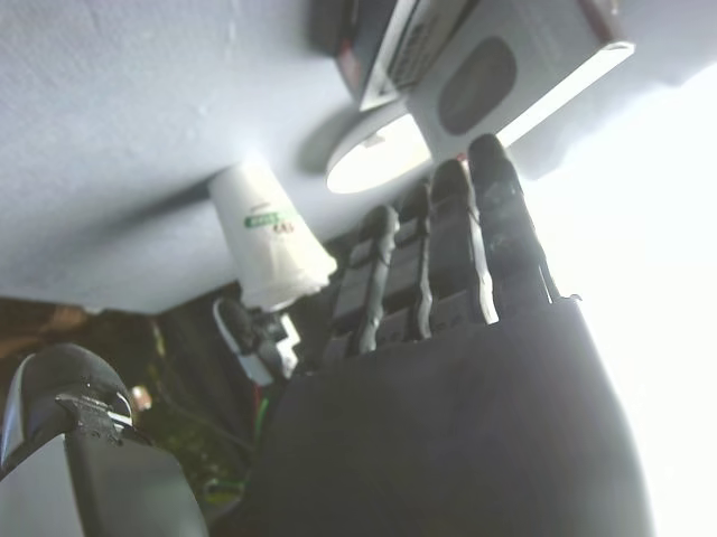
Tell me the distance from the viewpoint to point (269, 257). Estimated at 336 mm.
